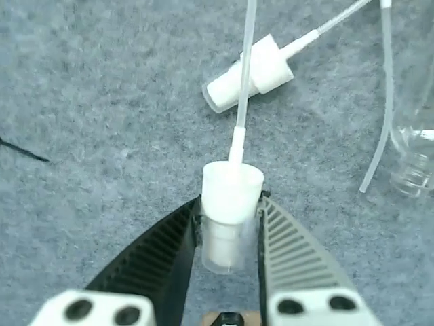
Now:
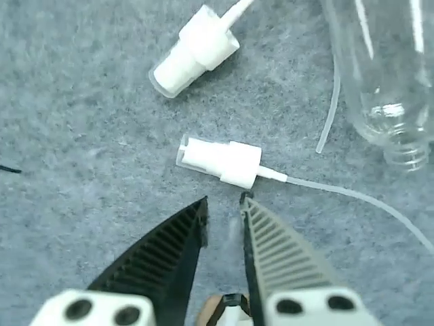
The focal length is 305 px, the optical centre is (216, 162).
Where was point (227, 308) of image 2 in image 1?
[224, 325]
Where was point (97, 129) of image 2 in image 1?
[134, 130]
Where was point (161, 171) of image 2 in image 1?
[187, 181]
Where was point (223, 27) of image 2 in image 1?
[284, 57]
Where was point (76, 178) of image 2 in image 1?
[101, 175]
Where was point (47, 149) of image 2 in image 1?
[78, 142]
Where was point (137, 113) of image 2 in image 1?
[177, 121]
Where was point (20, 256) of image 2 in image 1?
[22, 245]
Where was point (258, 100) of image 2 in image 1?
[295, 128]
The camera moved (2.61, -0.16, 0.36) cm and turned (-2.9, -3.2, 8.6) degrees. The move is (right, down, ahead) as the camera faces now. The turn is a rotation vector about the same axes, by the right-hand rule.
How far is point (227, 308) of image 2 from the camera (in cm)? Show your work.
In image 1: (224, 325)
Lens distortion: small
Without the rotation = (224, 325) rotated by (2.9, 3.2, -8.6) degrees = (263, 302)
Shift in x = 263 - 227 = 36 px
Pixels from centre = 263 - 216 = 47 px
Depth = (focal length * move right - pixels from centre * move ahead) / shift = (305 * 2.61 - 47 * 0.36) / 36 = (796.05 - 16.92) / 36 = 779.13 / 36 = 21.6 cm
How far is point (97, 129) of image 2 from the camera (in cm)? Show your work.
In image 1: (134, 130)
Lens distortion: small
Without the rotation = (134, 130) rotated by (2.9, 3.2, -8.6) degrees = (147, 126)
Shift in x = 147 - 97 = 50 px
Pixels from centre = 147 - 216 = -69 px
Depth = (focal length * move right - pixels from centre * move ahead) / shift = (305 * 2.61 - (-69) * 0.36) / 50 = (796.05 - (-24.84)) / 50 = 820.89 / 50 = 16.4 cm
